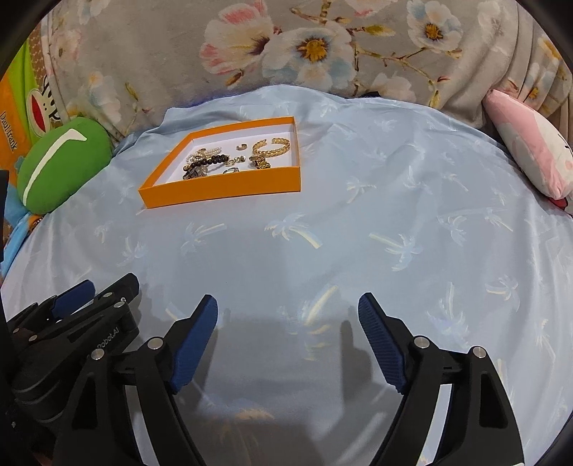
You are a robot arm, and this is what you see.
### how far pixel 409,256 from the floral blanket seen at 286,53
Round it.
around 49 cm

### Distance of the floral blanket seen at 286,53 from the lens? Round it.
around 37 cm

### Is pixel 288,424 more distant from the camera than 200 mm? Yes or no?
no

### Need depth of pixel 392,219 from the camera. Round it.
around 20 cm

